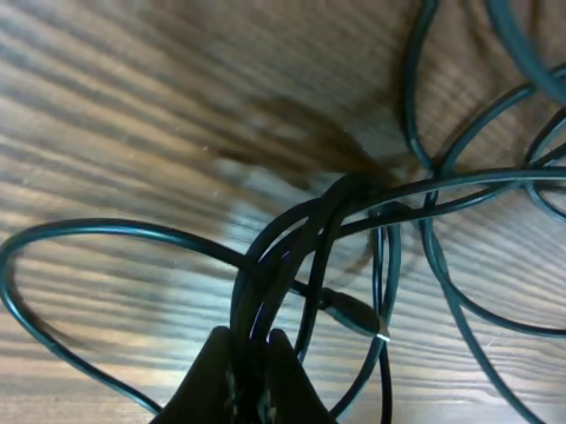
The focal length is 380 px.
From where this photo was taken, how far away is point (192, 124)? Reply in plain English.
That's 9.1 cm.
From where this photo was taken, how far away is point (456, 112)? Reply in plain English.
That's 11.5 cm.
From where this photo was taken, how far away is point (48, 117)? Reply in plain English.
That's 7.9 cm.
From where this photo was taken, how far away is point (87, 318)? Reply in plain English.
That's 12.4 cm.
